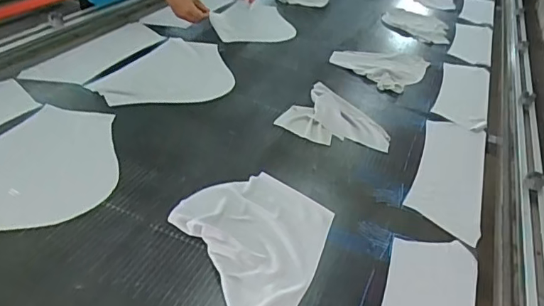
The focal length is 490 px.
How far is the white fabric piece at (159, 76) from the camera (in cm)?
126.7
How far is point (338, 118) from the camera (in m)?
1.184
